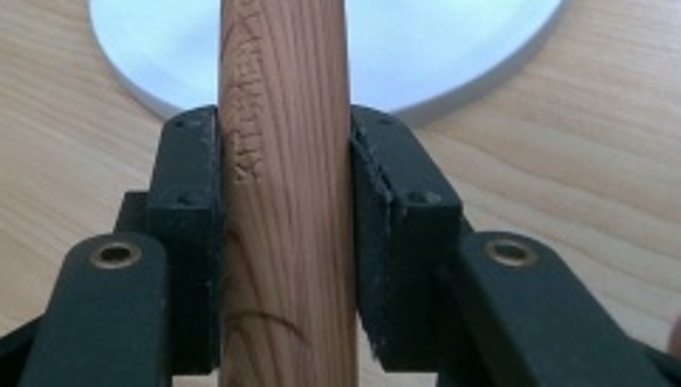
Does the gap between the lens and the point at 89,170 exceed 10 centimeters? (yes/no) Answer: Yes.
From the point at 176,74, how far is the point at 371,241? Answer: 17 centimeters.
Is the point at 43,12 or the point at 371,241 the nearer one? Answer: The point at 371,241.
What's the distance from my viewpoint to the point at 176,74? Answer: 23 centimeters.
